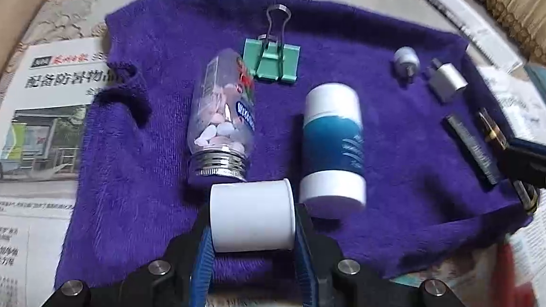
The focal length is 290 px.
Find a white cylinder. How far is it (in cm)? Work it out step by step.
Pixel: (252, 220)
Endpoints: (210, 218), (294, 214)
Size in the image = √((294 − 210)² + (218 − 214)²) = 84 px
Actual size ≈ 3.1 cm
Depth = focal length × actual size ÷ size in the image = 290 × 3.1 ÷ 84 = 10.7 cm
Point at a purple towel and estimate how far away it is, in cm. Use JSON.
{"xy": [143, 168], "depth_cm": 14.7}
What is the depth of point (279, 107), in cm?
19.6
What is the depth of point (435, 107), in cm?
22.8
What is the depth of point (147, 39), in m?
0.175
